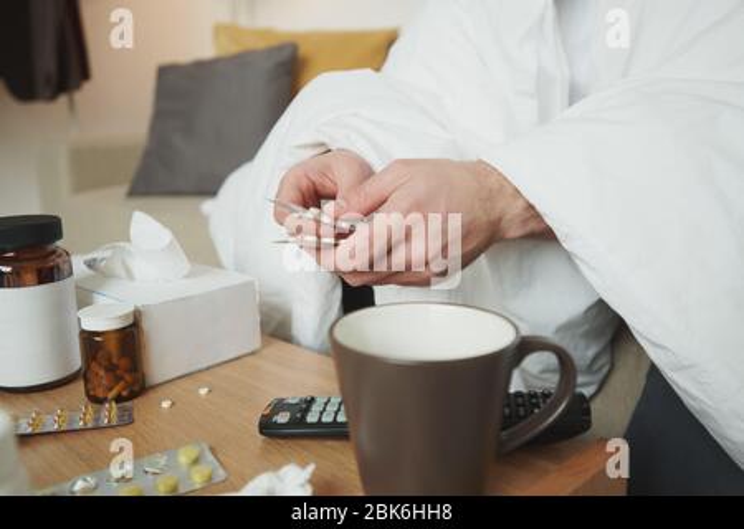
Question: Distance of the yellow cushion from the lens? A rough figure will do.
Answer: 179 cm

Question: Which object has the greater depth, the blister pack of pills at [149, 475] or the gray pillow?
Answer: the gray pillow

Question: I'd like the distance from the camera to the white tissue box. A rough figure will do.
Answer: 75 cm

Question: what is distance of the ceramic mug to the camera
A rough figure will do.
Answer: 53 cm

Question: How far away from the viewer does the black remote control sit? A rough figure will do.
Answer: 65 cm

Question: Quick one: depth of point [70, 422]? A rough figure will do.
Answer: 67 cm

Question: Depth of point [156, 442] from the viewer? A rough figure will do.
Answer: 66 cm

